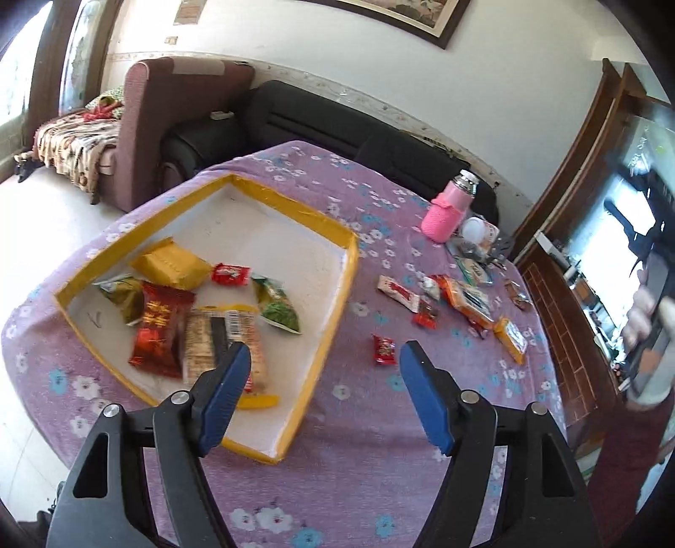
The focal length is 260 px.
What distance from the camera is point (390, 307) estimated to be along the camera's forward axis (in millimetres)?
363

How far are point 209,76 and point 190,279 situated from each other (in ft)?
4.892

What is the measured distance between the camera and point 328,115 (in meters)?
1.412

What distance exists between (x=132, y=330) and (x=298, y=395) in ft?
0.545

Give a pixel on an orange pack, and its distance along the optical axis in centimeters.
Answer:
(468, 299), 40.0 centimeters

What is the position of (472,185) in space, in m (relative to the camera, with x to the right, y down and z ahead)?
(0.336, -0.208, 0.500)

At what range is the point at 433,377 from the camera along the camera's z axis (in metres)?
0.081

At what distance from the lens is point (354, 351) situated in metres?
0.286

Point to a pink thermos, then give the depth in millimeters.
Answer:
(449, 209), 533 millimeters

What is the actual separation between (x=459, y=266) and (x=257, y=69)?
1930mm

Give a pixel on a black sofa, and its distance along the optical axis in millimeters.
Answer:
[320, 122], 1422 millimeters

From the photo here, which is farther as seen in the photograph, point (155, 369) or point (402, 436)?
point (402, 436)

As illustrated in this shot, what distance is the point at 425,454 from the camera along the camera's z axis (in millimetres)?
215

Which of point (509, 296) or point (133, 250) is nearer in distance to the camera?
point (133, 250)

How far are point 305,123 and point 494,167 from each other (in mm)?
1380

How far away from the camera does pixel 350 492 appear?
164 mm

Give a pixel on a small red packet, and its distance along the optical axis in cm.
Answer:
[383,349], 29.1 cm

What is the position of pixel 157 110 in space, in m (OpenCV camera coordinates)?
(-0.828, -0.823, 0.890)

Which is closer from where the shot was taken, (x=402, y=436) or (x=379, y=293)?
(x=402, y=436)

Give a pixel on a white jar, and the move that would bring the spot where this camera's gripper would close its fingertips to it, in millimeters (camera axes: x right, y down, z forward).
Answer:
[477, 235], offset (441, -154, 525)

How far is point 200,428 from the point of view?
0.197 feet

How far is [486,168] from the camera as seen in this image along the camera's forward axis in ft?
4.950

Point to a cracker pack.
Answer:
[220,337]
